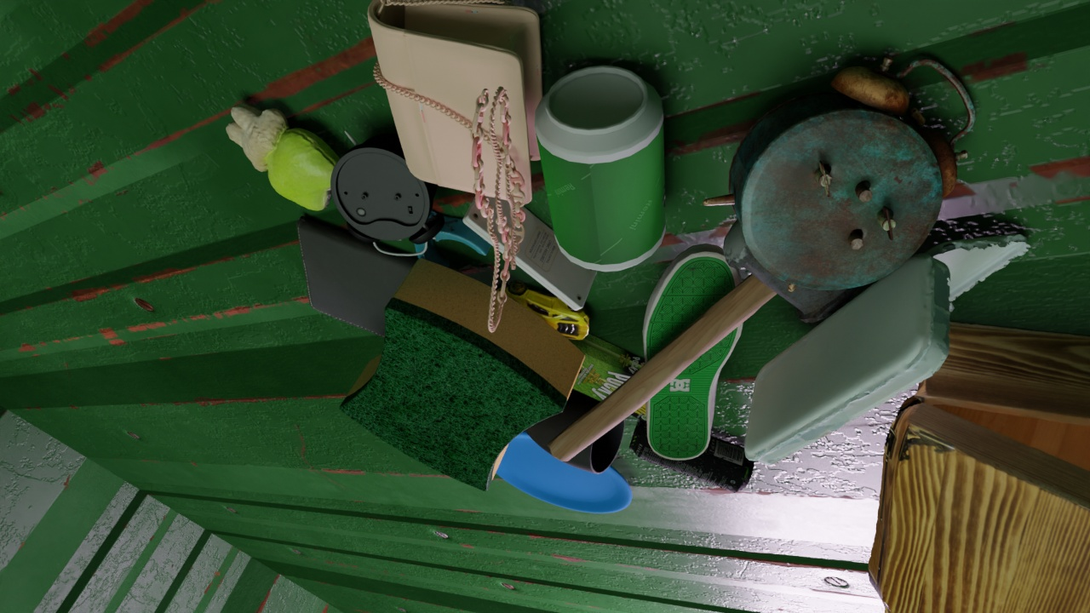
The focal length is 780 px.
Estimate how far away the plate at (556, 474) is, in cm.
110.3
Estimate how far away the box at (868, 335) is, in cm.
58.0
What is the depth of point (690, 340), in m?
0.635
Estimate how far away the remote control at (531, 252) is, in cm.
69.8
